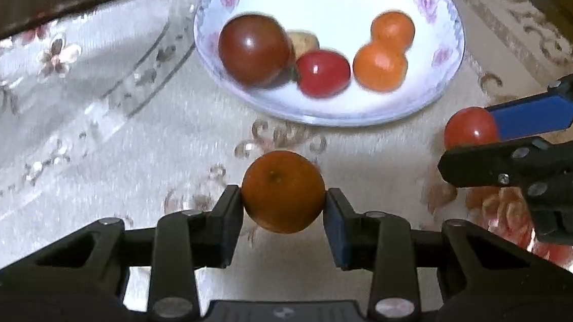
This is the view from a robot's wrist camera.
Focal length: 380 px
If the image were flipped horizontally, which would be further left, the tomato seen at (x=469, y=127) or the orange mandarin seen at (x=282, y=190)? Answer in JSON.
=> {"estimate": "the tomato"}
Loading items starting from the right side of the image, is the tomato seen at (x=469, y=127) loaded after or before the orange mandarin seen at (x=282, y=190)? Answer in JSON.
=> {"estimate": "before"}
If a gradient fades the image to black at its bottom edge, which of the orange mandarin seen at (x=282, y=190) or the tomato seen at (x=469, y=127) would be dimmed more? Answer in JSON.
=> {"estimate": "the orange mandarin"}
